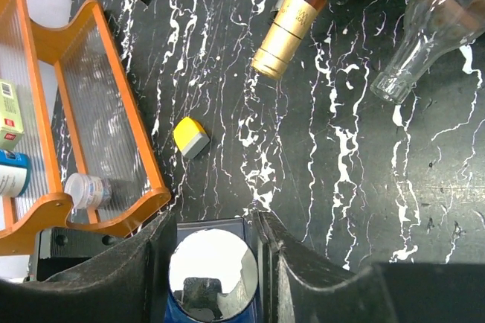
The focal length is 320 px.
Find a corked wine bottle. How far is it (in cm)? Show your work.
Position in the image: (291, 17)
Opposite edges: (272, 23), (300, 40)
Apparent size = √((300 - 272)² + (40 - 23)²) = 33 px
True size ≈ 2.7 cm
Depth = focal length · true size / apparent size = 320 · 2.7 / 33 = 26.2 cm
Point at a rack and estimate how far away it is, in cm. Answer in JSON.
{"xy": [112, 151], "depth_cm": 59.8}
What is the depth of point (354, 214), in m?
0.340
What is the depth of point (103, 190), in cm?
55.3
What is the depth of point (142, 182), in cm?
53.6
